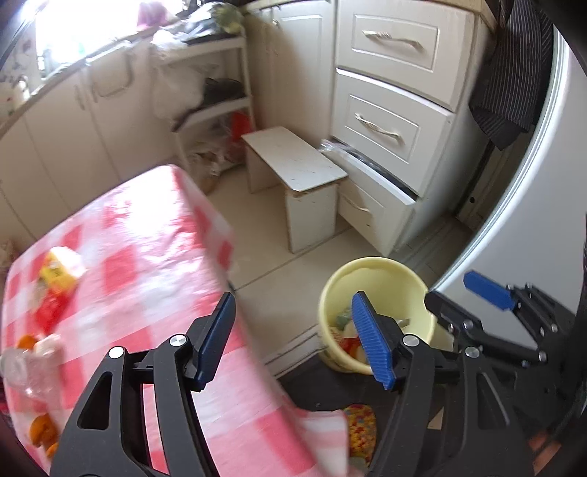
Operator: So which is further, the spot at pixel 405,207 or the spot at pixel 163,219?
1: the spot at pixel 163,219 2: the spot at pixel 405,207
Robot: 2: the spot at pixel 405,207
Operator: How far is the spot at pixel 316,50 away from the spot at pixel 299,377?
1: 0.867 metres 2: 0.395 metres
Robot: 1: 0.867 metres
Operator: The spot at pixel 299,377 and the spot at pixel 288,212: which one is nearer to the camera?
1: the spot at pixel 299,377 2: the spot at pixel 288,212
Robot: 1: the spot at pixel 299,377
